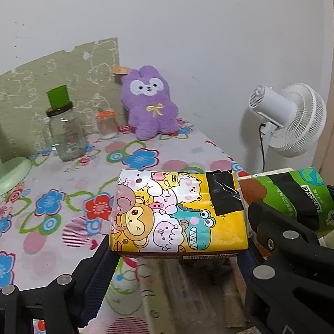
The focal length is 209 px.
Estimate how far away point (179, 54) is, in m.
0.557
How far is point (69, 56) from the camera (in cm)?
44.2
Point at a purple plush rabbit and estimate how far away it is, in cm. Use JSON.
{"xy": [149, 107], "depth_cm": 49.7}
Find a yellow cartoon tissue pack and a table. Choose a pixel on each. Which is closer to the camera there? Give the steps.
Yellow cartoon tissue pack: at (177, 211), depth ≈ 11.1 cm
Table: at (46, 198), depth ≈ 37.2 cm
Depths: 11.1 < 37.2
Answer: yellow cartoon tissue pack
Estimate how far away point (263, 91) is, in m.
0.575
